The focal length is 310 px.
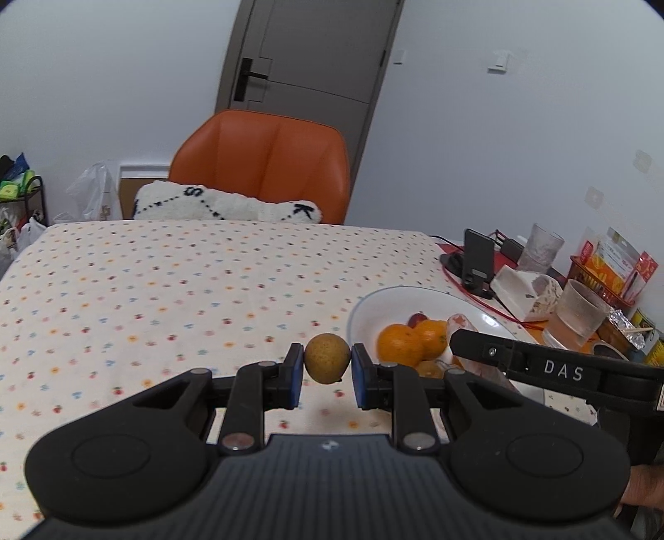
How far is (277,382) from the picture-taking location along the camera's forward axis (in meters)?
0.10

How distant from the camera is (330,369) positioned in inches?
5.66

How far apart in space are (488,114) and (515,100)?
13.8 centimetres

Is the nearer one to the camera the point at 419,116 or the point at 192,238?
the point at 192,238

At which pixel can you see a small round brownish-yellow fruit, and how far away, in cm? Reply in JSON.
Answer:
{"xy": [327, 358], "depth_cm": 14.4}

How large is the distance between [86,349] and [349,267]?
337 millimetres

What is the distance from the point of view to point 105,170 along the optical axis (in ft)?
3.72

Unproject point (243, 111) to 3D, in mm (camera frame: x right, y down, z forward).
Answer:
(-242, -469, 761)

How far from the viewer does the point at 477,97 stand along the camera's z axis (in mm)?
975

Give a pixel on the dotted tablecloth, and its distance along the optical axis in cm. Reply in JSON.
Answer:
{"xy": [145, 283], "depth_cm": 29.8}

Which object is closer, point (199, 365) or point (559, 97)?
point (199, 365)

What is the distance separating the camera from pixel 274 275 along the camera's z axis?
0.37 metres

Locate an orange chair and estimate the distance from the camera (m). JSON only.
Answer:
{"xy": [266, 162], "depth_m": 0.778}

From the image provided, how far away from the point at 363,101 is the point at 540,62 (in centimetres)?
110.3

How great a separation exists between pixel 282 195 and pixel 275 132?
18.2 cm

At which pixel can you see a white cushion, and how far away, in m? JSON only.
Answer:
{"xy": [228, 206], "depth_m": 0.694}

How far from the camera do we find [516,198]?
34.99 inches

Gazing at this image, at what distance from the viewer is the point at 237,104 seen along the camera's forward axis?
137.4 cm

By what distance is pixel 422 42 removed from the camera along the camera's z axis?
3.960 feet

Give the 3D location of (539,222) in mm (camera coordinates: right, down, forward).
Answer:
(675, -178, 814)

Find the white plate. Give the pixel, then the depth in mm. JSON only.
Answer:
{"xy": [374, 303], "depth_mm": 307}
